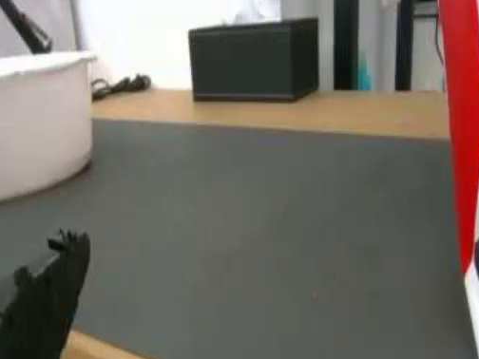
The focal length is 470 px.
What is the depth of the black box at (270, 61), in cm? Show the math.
True span ≈ 22.7 cm
Edges: (191, 68), (318, 58)
Span in pixels = √((318 - 191)² + (68 - 58)²) = 127 px
Distance = focal length × true span / span in pixels = 470 × 22.7 / 127 = 84.0 cm
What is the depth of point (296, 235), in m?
0.376
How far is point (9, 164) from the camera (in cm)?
44.8
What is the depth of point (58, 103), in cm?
46.4
